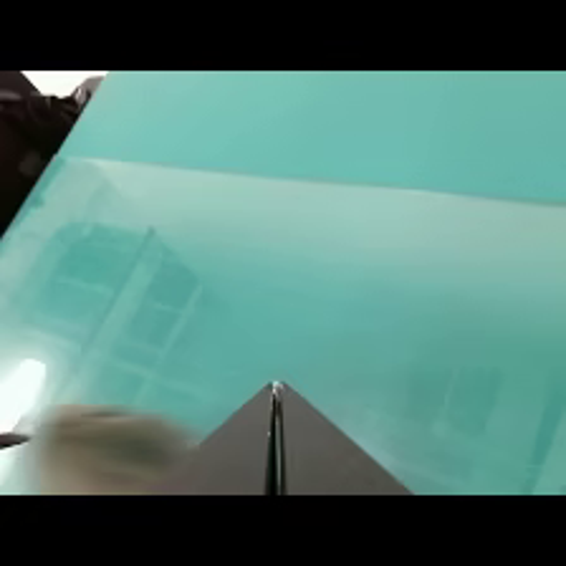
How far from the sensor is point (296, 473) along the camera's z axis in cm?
11.8

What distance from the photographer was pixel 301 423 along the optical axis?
136mm

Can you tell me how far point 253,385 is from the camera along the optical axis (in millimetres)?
602

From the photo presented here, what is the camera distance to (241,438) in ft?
0.419

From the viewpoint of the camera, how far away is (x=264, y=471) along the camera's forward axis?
12.9 centimetres

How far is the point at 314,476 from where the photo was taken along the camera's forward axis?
10.9cm

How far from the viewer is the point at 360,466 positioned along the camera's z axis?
113 mm
